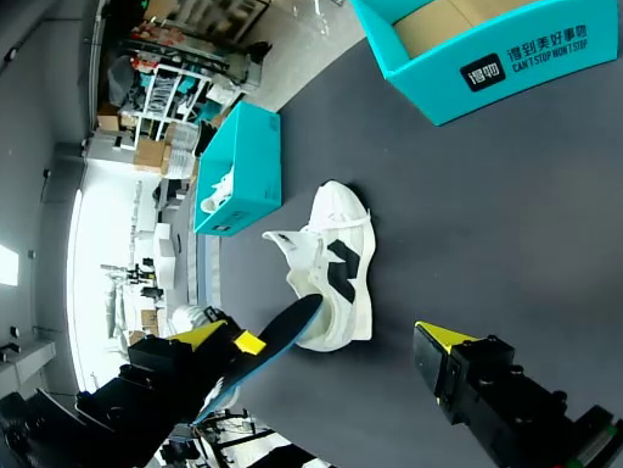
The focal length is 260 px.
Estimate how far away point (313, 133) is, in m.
0.578
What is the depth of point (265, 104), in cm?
261.5
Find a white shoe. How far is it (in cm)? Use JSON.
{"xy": [327, 255], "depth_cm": 38.8}
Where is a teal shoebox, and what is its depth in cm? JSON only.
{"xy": [245, 146], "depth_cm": 60.3}
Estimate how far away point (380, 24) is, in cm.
33.9
